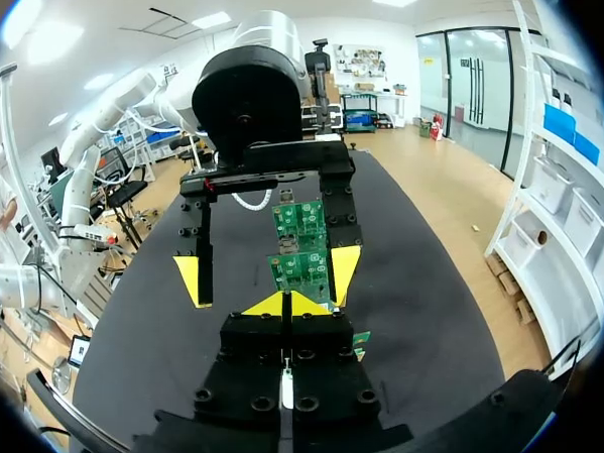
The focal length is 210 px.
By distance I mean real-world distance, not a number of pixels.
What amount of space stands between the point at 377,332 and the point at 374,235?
19.3cm

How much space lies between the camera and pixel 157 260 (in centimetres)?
39.1

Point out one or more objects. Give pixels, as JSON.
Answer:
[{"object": "boards", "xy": [300, 246]}]

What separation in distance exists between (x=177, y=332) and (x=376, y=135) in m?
3.85

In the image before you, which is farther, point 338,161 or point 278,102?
point 338,161

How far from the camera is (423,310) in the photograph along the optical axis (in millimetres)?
251

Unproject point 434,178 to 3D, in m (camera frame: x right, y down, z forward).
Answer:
(1.479, -0.522, 2.006)

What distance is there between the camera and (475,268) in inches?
41.39

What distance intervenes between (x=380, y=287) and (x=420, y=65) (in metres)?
5.12

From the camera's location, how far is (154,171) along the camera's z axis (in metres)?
3.51

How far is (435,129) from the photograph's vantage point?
9.999ft

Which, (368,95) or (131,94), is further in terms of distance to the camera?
(368,95)

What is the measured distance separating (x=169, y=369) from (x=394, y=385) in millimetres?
293

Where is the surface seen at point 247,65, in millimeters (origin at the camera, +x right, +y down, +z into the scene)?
(-28, -84, 85)

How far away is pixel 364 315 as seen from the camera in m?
0.27

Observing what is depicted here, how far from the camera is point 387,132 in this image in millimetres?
3470

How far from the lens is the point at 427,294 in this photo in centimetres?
26.9

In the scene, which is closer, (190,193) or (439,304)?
(190,193)
